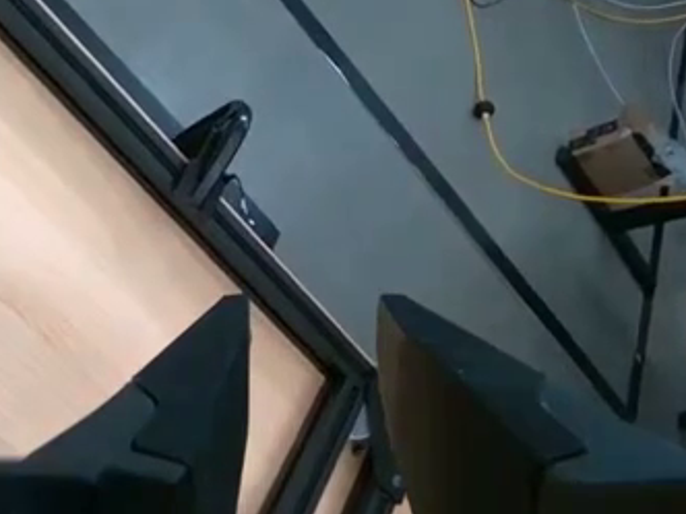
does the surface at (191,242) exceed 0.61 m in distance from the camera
no
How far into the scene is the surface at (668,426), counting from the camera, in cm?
279.0 cm
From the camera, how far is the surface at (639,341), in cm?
277.3 cm
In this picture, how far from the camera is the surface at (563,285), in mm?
2466 mm
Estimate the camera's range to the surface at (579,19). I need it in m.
3.062 m
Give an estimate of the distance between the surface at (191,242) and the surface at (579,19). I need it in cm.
308.3 cm
